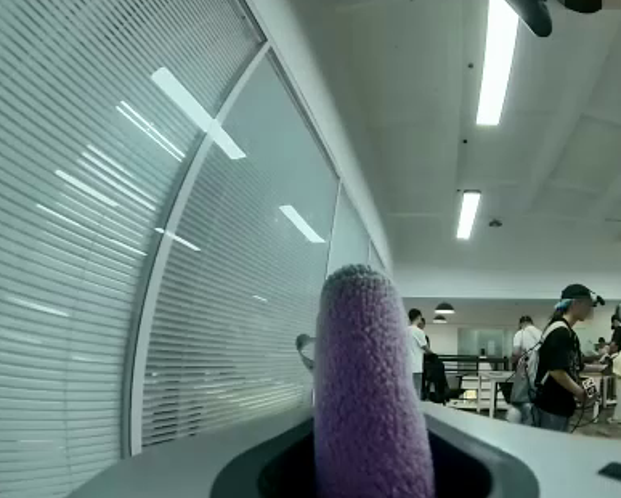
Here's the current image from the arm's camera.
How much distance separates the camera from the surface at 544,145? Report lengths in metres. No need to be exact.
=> Approximately 2.2 m
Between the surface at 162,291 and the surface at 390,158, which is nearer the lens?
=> The surface at 162,291
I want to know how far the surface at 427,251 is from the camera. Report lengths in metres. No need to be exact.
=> Approximately 4.5 m
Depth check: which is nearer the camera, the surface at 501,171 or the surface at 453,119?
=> The surface at 453,119
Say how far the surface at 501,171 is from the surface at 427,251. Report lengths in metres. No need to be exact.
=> Approximately 2.1 m
